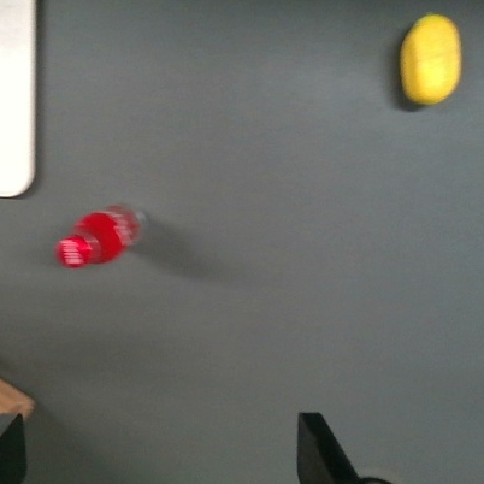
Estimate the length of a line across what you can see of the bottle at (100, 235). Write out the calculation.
True span: about 5.2 cm
Edges: (92, 212), (109, 261)
Apparent span = sqrt((109 - 92)^2 + (261 - 212)^2) = 52 px
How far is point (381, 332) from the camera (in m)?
0.564
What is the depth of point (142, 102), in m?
0.528
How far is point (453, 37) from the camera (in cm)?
45.0
